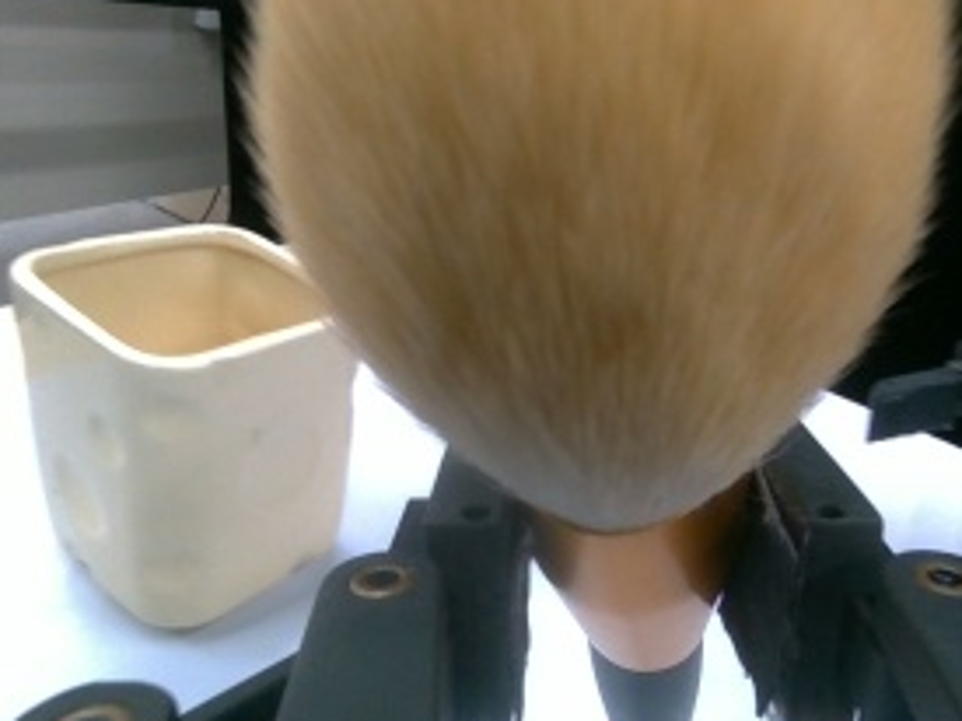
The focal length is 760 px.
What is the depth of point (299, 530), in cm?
26.7
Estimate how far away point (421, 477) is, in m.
0.353
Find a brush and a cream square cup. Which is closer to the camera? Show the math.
Brush: pixel (596, 176), depth ≈ 4.8 cm
Cream square cup: pixel (190, 365), depth ≈ 19.8 cm
Depths: 4.8 < 19.8
Closer to the camera: brush
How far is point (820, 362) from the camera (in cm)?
6.1
